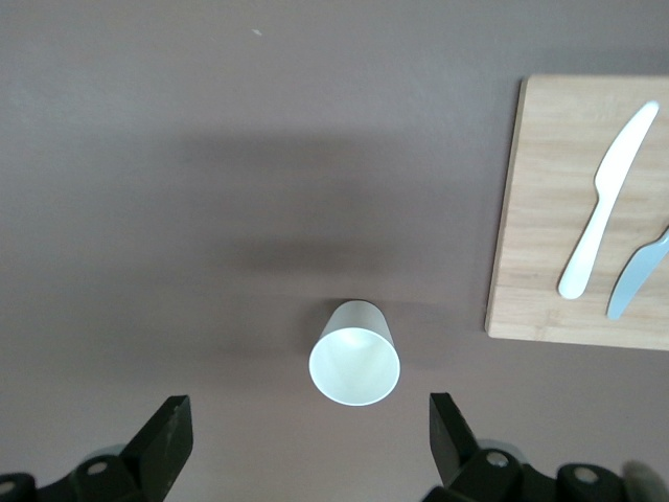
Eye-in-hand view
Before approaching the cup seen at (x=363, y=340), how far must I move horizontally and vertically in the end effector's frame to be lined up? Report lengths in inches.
right by 1.6, down by 2.4

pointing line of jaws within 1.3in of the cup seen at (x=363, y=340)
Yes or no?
No

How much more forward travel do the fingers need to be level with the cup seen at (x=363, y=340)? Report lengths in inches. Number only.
9.8

